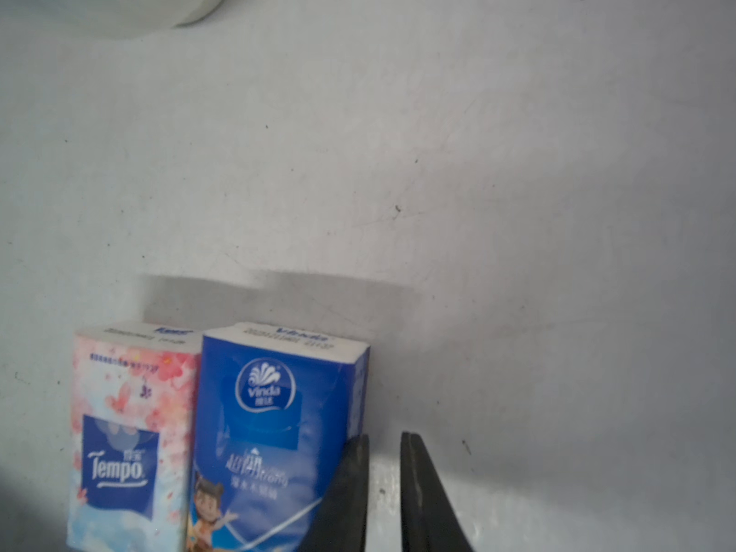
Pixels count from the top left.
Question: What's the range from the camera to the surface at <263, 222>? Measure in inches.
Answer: 4.7 inches

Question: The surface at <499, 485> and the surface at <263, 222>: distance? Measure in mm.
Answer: 120 millimetres

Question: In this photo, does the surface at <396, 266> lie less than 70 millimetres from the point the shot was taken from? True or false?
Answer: false

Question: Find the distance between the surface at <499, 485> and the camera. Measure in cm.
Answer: 10.1 centimetres

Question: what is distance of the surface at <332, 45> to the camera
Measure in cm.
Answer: 11.2 centimetres

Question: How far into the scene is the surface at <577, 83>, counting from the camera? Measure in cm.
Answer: 9.3 centimetres

